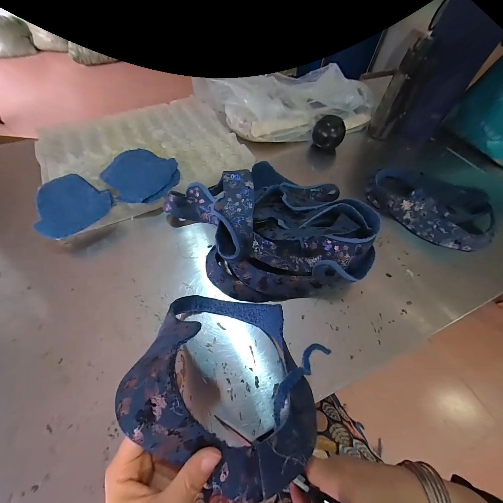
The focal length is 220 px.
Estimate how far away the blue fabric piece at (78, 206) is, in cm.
41.8
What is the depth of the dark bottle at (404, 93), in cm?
55.4
